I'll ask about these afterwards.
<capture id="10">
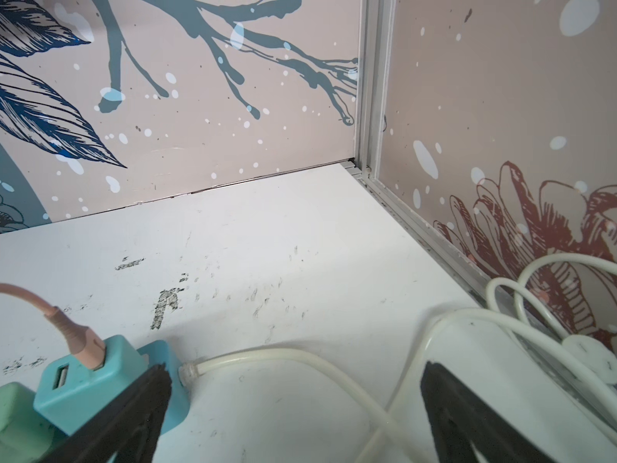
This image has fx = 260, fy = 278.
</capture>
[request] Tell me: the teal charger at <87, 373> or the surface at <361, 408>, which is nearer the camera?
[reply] The teal charger at <87, 373>
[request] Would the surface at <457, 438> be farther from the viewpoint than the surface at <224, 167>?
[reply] No
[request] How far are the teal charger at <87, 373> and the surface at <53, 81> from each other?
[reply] ~41.4 cm
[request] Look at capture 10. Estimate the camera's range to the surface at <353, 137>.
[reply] ~51.3 cm
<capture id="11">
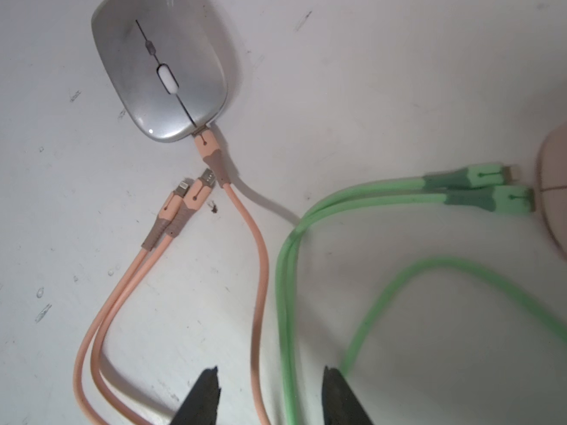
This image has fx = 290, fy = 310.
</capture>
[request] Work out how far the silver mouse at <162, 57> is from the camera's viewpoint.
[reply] ~14.9 cm
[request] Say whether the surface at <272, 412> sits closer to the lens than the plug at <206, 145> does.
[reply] Yes
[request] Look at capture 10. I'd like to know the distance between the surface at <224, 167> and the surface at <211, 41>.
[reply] ~18.0 cm
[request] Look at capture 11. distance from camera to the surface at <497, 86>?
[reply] ~14.2 cm
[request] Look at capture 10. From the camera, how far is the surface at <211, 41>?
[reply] ~37.2 cm
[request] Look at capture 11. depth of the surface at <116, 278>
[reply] ~15.0 cm
